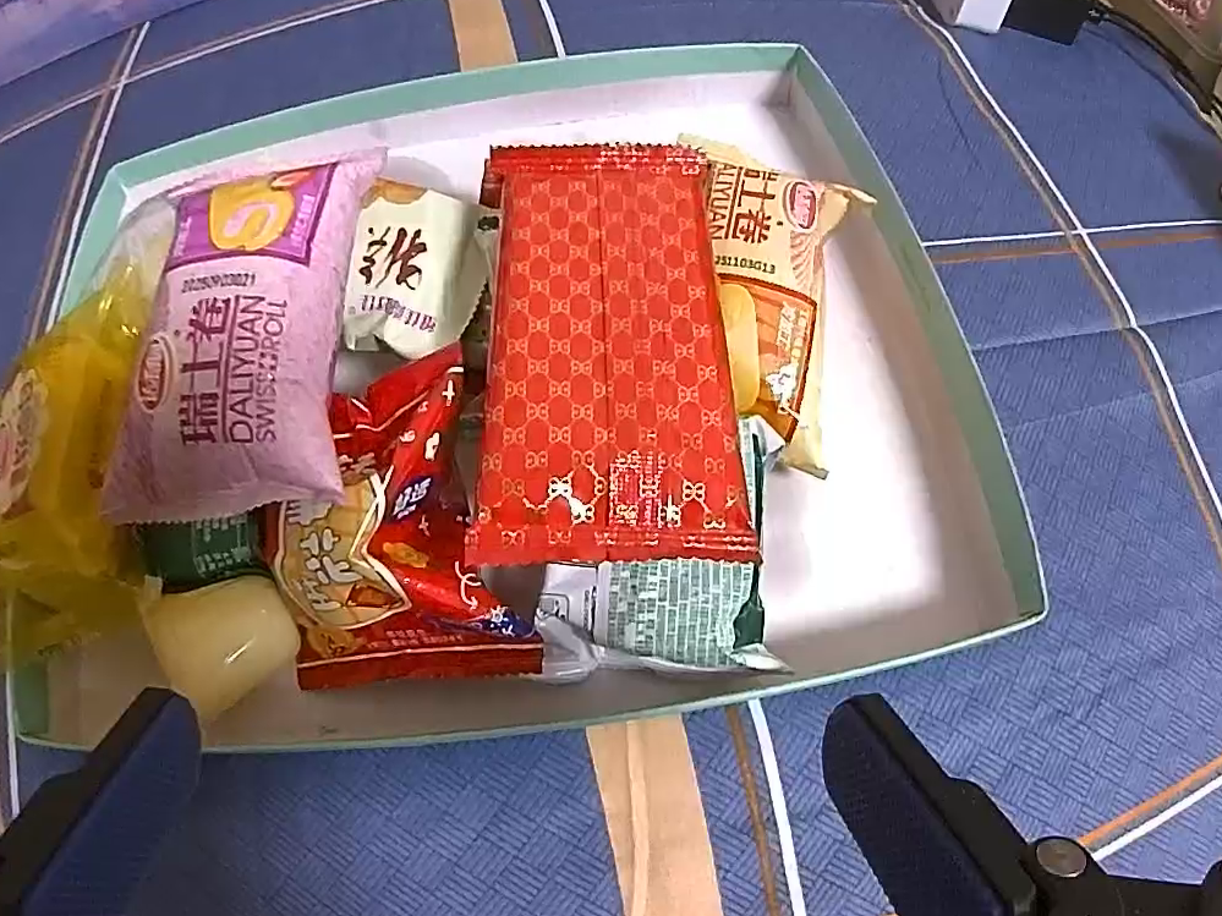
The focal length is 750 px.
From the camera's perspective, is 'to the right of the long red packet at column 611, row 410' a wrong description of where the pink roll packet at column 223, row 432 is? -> yes
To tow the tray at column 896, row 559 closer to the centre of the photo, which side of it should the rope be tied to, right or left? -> left
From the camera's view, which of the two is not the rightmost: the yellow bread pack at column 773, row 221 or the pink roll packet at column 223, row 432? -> the pink roll packet
